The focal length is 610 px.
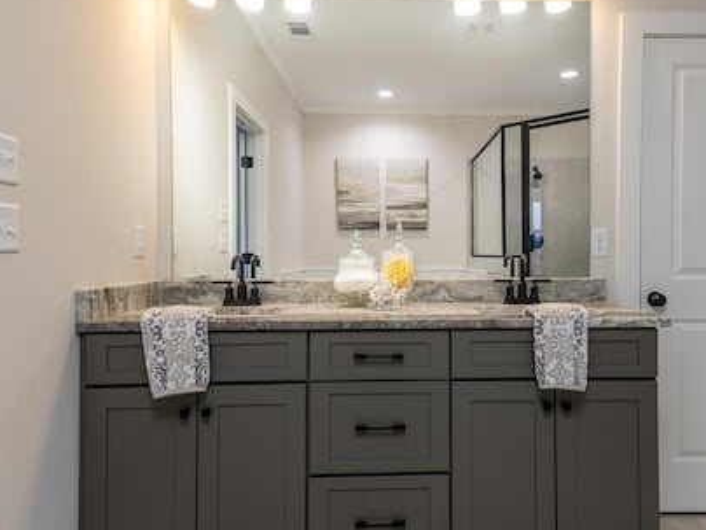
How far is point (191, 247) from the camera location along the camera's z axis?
2585 mm

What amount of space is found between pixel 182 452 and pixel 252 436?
8.6 inches

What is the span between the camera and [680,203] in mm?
2422

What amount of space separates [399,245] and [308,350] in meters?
0.74

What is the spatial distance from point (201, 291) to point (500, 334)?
126cm

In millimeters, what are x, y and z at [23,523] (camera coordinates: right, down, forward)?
(-856, 679, 1710)

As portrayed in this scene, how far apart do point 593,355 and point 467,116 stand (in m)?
1.14

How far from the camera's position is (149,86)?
250 cm

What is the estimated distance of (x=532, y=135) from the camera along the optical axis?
248 centimetres

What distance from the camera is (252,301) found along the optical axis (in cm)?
252

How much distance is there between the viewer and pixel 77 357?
1981 mm

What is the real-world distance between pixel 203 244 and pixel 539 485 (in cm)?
159

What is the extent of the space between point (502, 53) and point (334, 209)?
37.4 inches

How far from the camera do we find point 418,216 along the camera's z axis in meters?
2.52

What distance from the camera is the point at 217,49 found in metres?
2.59

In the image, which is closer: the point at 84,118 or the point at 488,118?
the point at 84,118

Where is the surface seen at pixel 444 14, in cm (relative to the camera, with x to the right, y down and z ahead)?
(38, -103, 249)

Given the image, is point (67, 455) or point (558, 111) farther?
point (558, 111)

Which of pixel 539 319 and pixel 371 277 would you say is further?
pixel 371 277

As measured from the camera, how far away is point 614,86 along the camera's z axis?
243 centimetres

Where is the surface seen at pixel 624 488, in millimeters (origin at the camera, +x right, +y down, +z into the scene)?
(865, 712, 1866)
